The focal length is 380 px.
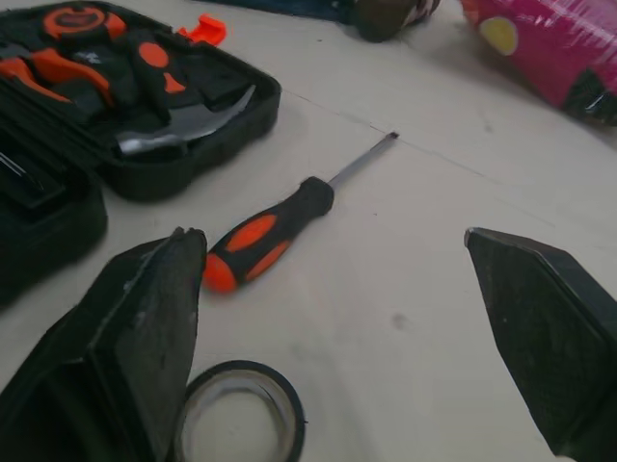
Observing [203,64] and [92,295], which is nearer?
[92,295]

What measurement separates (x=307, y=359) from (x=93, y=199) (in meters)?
0.126

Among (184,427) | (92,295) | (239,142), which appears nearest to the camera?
(92,295)

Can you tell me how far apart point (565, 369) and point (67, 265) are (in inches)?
7.98

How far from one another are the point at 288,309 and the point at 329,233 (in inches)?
2.21

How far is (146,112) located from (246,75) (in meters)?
0.075

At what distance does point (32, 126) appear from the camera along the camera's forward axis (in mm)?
206

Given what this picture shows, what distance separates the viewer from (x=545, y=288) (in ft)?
0.218

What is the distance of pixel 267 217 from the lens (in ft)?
0.647

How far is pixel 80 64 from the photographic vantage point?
0.246m

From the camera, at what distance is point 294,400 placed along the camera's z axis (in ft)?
0.502

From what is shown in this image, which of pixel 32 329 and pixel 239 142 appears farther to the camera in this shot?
pixel 239 142

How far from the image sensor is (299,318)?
18.7 cm

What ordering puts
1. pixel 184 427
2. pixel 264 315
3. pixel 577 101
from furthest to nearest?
pixel 577 101 → pixel 264 315 → pixel 184 427

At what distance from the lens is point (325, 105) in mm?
308

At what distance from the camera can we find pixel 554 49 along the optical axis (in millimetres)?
333

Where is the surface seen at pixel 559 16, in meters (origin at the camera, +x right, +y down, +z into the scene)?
(0.217, -0.187, 0.323)

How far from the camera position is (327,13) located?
41.5cm

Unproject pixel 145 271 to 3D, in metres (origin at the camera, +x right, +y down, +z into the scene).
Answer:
(-0.029, 0.007, 0.066)

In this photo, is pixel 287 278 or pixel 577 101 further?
pixel 577 101

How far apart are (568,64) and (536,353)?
0.366m

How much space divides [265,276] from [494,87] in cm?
32.6

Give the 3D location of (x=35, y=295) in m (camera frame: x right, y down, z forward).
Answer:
(-0.127, 0.029, 0.174)
